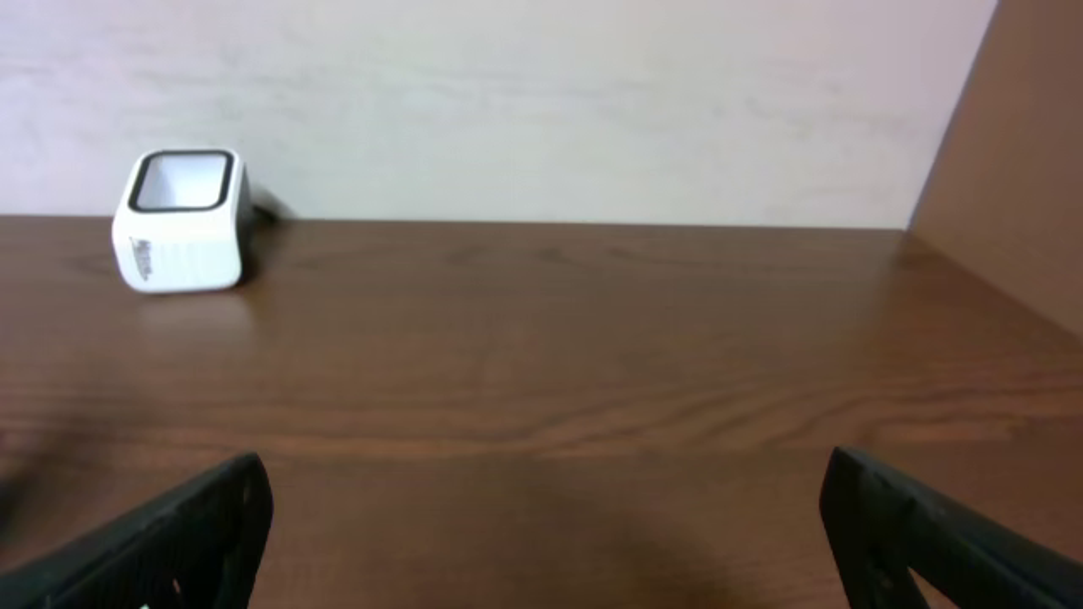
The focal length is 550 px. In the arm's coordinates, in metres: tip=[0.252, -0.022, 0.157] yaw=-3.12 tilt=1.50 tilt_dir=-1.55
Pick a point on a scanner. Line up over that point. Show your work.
Scanner: at (180, 220)
Going straight down, the gripper lands: below the image
Offset right in the image ≈ -0.277 m
Offset up in the image ≈ 0.332 m
Image right, in the arm's axes = (cos(yaw), sin(yaw)) = (cos(-3.12), sin(-3.12)) = (-1.000, -0.022)
Image up, in the arm's axes = (-sin(yaw), cos(yaw)) = (0.022, -1.000)
Move = offset right × image right + offset up × image up = -0.277 × (-1.000, -0.022) + 0.332 × (0.022, -1.000) = (0.284, -0.326) m
New position = tip + move = (0.252, -0.022) + (0.284, -0.326) = (0.536, -0.348) m
Distance to move = √(0.284² + (-0.326)²) = 0.432 m
Lined up before the move (within 0.02 m)? 0.432 ≥ 0.02, so no
